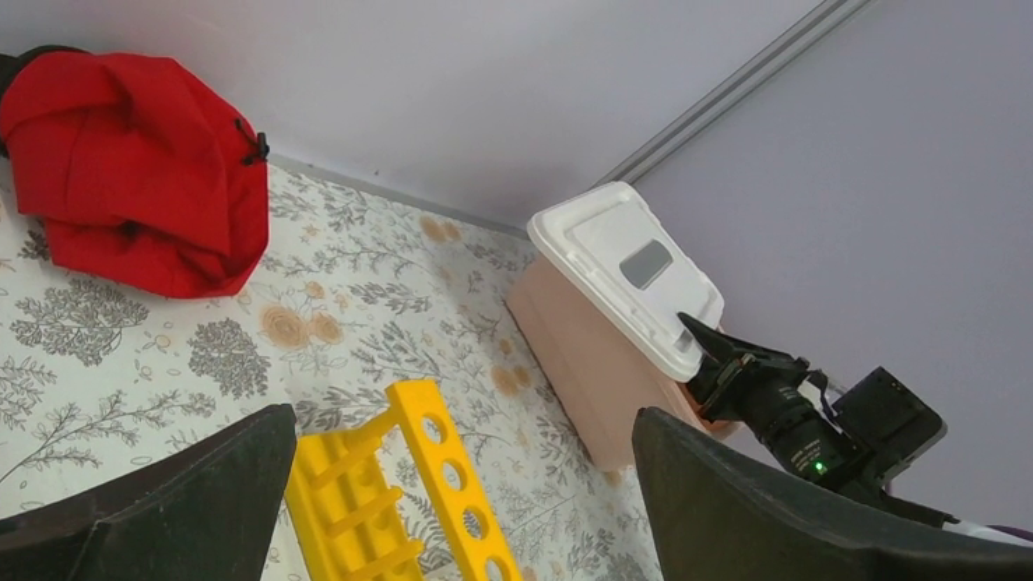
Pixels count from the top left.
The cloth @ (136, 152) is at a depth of 37.2 centimetres.
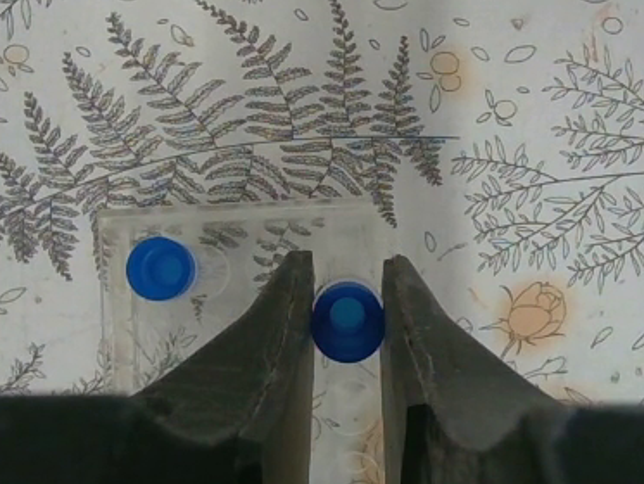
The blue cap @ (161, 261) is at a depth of 14.7 centimetres.
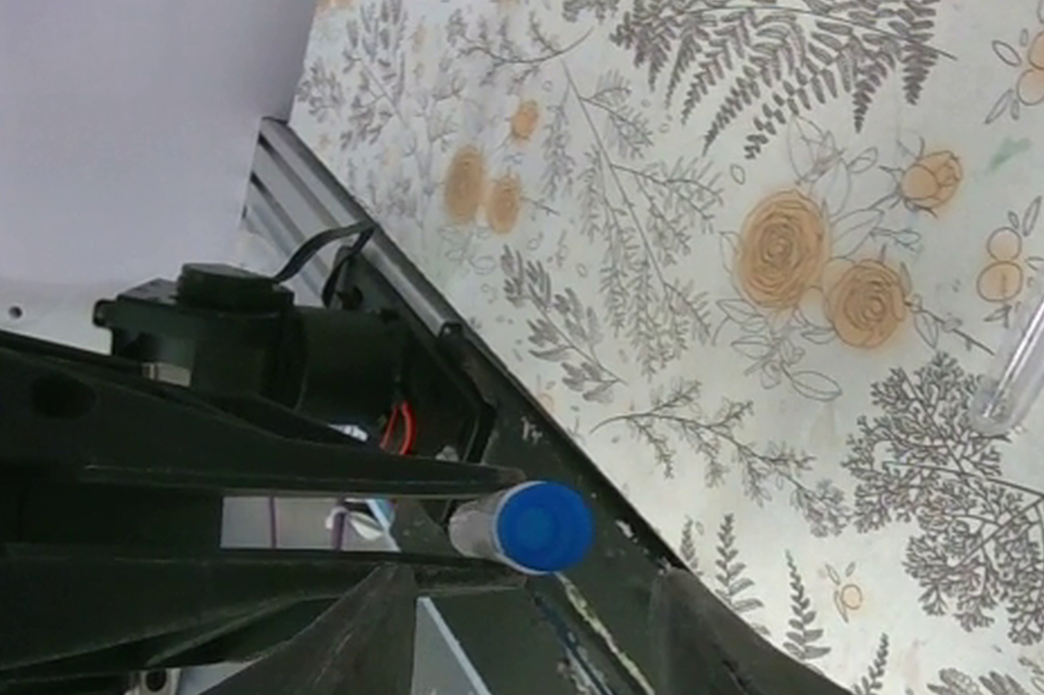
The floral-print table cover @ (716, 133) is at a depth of 35.1 centimetres.
